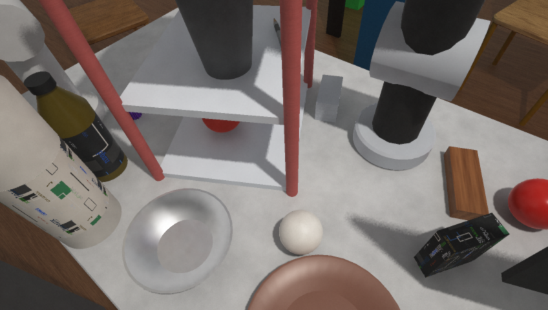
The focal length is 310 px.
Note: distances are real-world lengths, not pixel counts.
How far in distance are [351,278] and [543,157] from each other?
1.237ft

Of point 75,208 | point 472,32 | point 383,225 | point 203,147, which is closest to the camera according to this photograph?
point 472,32

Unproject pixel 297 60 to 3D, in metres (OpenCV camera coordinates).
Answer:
(0.021, -0.085, 0.276)

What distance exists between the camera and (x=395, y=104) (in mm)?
420

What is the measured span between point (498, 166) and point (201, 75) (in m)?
0.465

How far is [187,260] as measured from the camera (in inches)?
16.12

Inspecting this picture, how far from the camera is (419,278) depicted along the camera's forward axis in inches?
15.16

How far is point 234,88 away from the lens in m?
0.381

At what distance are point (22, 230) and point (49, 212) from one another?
4.809ft

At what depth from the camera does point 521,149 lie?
19.58 inches

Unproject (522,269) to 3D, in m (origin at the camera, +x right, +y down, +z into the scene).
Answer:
(0.200, 0.092, 0.248)

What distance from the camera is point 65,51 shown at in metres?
2.353

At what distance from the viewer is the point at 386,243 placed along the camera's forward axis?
41.5 centimetres

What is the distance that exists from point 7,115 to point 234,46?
0.226 metres

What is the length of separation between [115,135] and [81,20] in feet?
5.095

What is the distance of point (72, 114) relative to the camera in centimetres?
40.1

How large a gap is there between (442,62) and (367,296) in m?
0.280

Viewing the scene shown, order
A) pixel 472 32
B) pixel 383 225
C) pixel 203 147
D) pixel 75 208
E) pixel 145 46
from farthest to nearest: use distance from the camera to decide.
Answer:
pixel 145 46, pixel 203 147, pixel 383 225, pixel 75 208, pixel 472 32

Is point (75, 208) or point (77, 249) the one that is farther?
point (77, 249)

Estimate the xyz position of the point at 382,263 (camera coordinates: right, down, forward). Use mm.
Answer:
(141, 140, 399)

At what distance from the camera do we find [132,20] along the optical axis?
1.682 metres

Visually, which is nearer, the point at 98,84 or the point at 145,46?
the point at 98,84

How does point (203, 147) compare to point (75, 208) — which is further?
point (203, 147)
